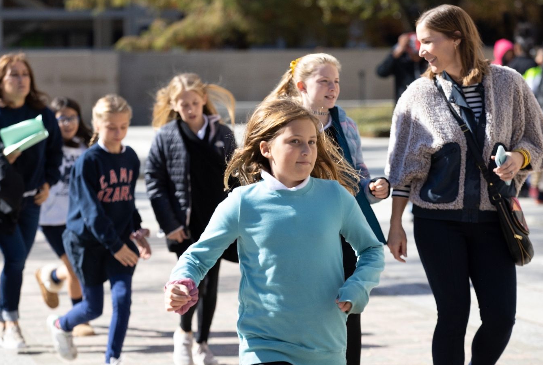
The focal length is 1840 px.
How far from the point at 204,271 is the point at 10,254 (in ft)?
18.0

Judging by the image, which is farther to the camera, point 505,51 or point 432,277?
point 505,51

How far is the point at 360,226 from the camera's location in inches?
264

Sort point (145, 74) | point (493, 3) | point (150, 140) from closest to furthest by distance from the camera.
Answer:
1. point (150, 140)
2. point (145, 74)
3. point (493, 3)

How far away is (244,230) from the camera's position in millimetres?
6575

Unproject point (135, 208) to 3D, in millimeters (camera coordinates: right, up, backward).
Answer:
(-815, -157, -11056)

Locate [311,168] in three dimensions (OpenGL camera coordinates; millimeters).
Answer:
(144, 49, -6627)

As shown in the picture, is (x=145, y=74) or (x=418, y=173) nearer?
(x=418, y=173)

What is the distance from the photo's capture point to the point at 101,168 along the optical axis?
34.6 ft

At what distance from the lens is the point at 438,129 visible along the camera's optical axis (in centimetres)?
825

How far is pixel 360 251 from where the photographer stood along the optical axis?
674 cm

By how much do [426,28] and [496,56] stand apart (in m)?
16.5

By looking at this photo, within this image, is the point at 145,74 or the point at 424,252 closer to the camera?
the point at 424,252

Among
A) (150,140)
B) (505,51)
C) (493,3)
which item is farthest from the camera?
(493,3)

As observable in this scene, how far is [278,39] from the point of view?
69.4 meters

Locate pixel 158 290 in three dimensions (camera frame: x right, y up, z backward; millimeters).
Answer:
(-926, -889, -15154)

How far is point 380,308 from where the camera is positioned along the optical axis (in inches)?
545

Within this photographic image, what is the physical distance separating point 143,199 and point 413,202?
56.1 ft

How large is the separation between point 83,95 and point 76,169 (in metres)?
30.3

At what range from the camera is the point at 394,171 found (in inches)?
339

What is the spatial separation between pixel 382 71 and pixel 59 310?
1006 cm

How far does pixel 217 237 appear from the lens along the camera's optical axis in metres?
6.59

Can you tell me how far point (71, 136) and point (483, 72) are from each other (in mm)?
5994
